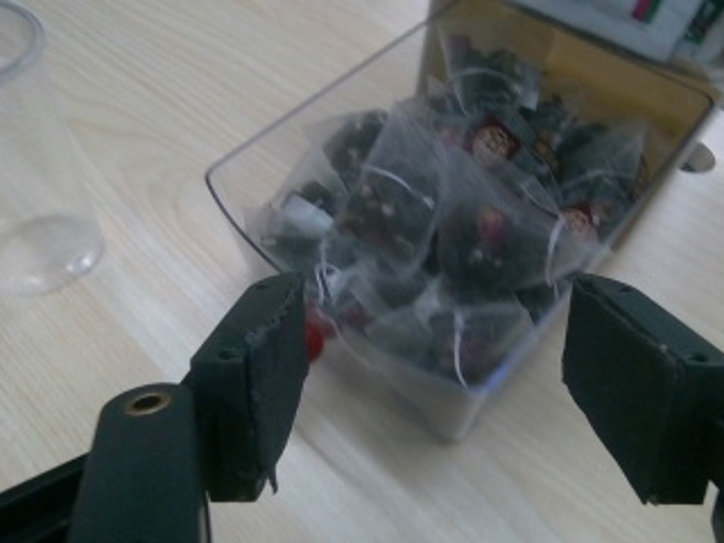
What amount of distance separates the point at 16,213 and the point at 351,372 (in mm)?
133

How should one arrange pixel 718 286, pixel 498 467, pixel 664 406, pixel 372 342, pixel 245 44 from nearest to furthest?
pixel 664 406
pixel 372 342
pixel 498 467
pixel 718 286
pixel 245 44

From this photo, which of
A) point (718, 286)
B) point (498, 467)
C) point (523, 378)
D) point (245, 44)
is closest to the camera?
point (498, 467)

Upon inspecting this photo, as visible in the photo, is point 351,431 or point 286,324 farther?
point 351,431

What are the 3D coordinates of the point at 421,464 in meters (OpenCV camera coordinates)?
(0.022, 0.071, 0.179)

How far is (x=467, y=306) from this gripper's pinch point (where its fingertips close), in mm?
47

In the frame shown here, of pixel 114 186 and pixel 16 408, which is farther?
pixel 114 186

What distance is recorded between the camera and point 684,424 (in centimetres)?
6.7

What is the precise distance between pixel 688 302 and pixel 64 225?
285 millimetres

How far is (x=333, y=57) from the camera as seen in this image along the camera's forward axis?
13.71 inches

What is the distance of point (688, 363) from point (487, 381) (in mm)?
76

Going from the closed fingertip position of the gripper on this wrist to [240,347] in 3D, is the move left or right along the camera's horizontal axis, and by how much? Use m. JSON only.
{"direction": "left", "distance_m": 0.033}

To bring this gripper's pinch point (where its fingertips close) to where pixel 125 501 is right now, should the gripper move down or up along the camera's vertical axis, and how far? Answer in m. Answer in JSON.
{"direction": "down", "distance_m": 0.017}

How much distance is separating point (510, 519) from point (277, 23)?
0.36m

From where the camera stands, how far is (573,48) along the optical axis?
197mm

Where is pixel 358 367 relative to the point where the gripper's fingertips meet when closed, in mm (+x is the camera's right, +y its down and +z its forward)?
(-16, 27, 59)

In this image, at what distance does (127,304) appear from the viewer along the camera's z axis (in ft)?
0.70

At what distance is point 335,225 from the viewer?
0.19 m

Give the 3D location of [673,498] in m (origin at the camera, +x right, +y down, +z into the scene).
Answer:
(0.046, 0.034, 0.070)

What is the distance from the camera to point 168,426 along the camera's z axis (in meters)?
0.06

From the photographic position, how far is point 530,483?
17.7 centimetres

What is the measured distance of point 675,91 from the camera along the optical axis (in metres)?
0.18

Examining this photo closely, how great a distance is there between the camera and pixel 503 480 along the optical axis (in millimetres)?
176

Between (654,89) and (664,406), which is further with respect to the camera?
(654,89)

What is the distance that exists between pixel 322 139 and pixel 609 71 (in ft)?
0.40

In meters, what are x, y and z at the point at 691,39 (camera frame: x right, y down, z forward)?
(0.111, -0.078, 0.158)

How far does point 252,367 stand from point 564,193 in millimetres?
179
